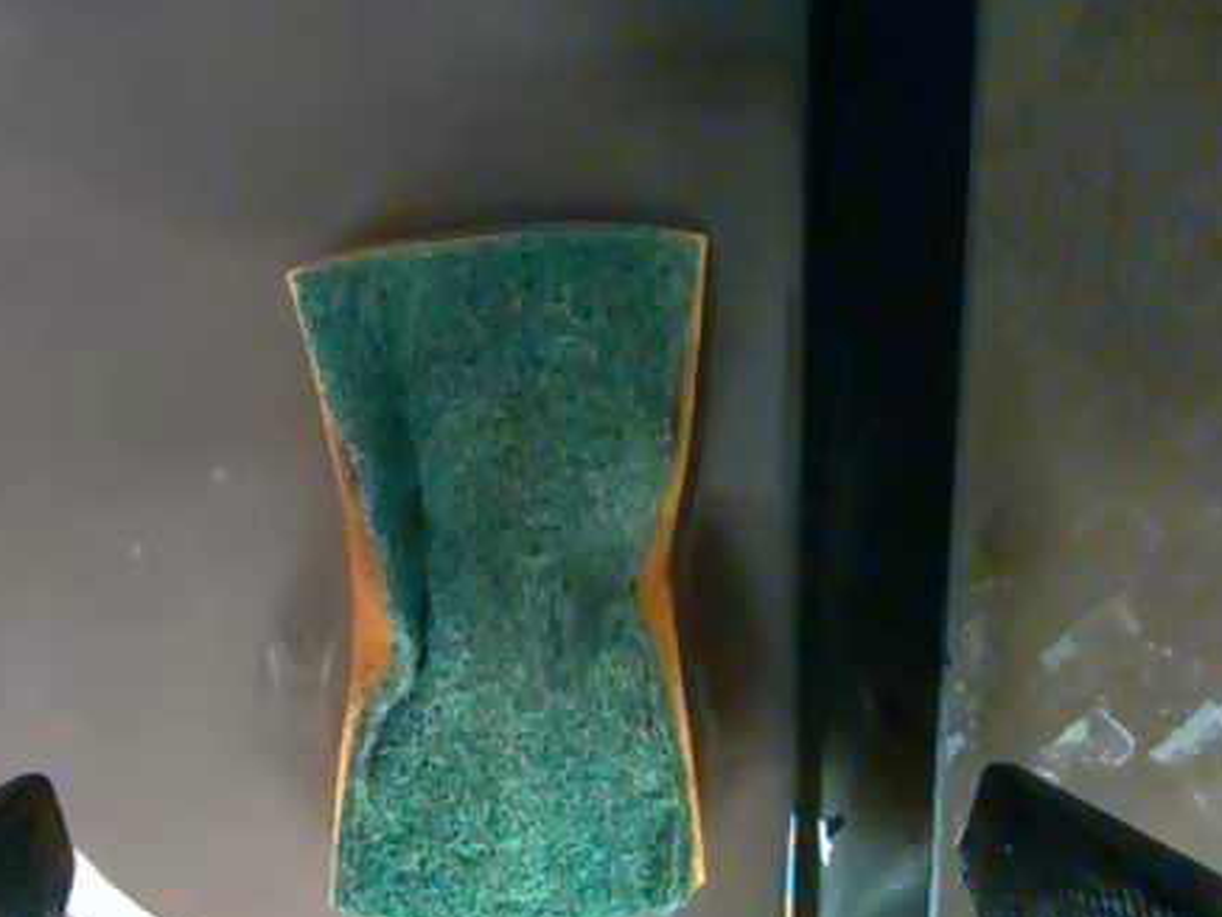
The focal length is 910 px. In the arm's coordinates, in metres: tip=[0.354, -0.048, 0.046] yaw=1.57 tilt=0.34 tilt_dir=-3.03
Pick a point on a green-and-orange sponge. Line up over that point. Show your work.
Green-and-orange sponge: at (522, 584)
Going straight down, the gripper lands at: (526, 721)
Gap right in the image ≈ 0.000 m
Gap up in the image ≈ 0.019 m
Image right, in the arm's axes = (cos(yaw), sin(yaw)) = (cos(1.57), sin(1.57)) = (0.001, 1.000)
Image up, in the arm's axes = (-sin(yaw), cos(yaw)) = (-1.000, 0.001)
Move = gap right × image right + gap up × image up = 0.000 × (0.001, 1.000) + 0.019 × (-1.000, 0.001) = (-0.019, 0.000) m
Goal = tip + move = (0.354, -0.048) + (-0.019, 0.000) = (0.335, -0.048) m
Length of the move = √((-0.019)² + 0.000²) = 0.019 m
Lined up before the move (within 0.02 m)? 0.019 < 0.02, so yes
